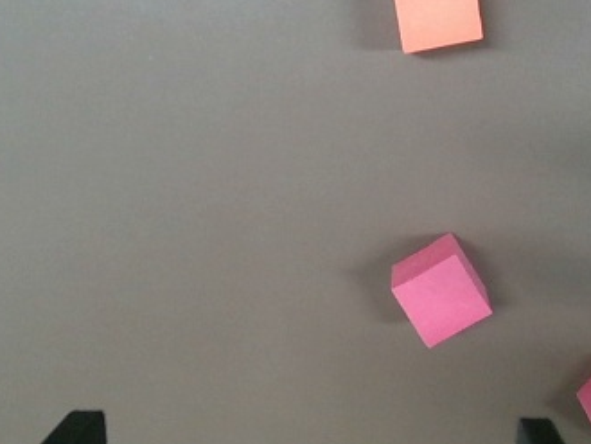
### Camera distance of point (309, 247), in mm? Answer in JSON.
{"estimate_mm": 620}

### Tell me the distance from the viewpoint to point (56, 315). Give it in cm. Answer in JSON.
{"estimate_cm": 67.2}

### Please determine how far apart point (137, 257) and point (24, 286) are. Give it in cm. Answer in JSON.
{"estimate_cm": 11.4}

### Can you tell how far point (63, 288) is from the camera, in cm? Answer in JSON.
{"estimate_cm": 66.4}

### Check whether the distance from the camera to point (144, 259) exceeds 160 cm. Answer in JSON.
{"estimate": false}

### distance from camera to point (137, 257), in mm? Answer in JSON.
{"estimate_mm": 646}

